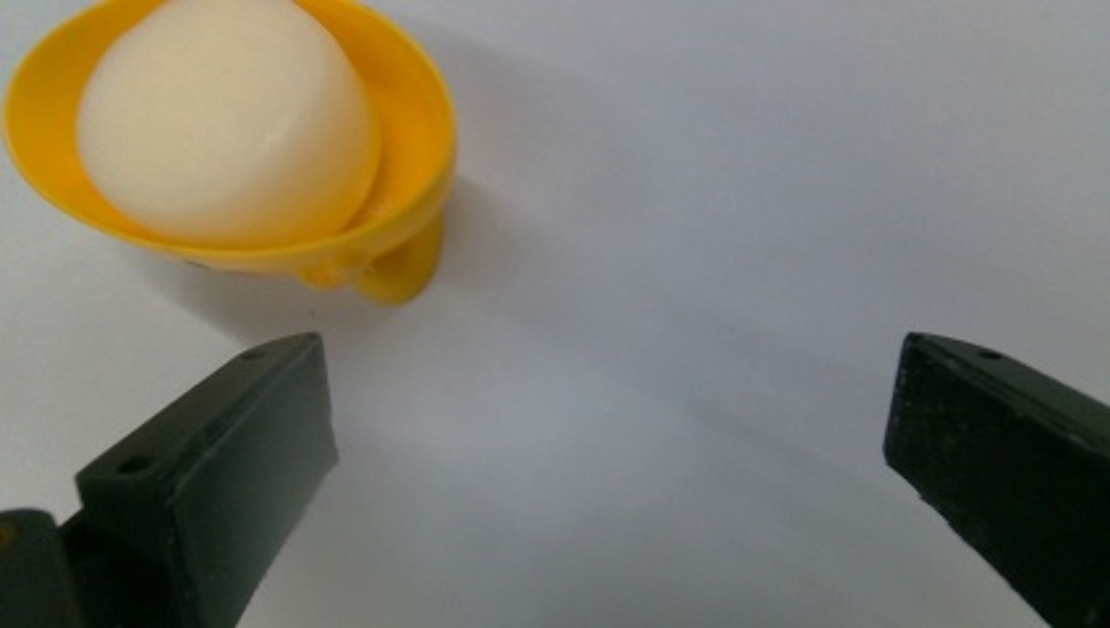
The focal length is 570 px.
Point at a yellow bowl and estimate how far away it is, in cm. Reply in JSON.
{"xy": [401, 228], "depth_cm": 13.9}
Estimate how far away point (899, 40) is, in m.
0.175
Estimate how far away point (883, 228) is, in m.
0.159
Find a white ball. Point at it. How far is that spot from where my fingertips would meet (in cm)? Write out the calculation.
Where the fingertips would meet: pixel (599, 346), depth ≈ 11.2 cm
White ball: pixel (229, 124), depth ≈ 12.2 cm
Forward = object depth - fingertip depth = 12.2 - 11.2 = 1.0 cm
Right of the fingertips ≈ -7.9 cm
Down from the fingertips ≈ -4.7 cm
Straight-line distance = √(forward² + right² + down²) = √(1.0² + (-7.9)² + (-4.7)²) = 9.2 cm
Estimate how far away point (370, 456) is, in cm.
16.5
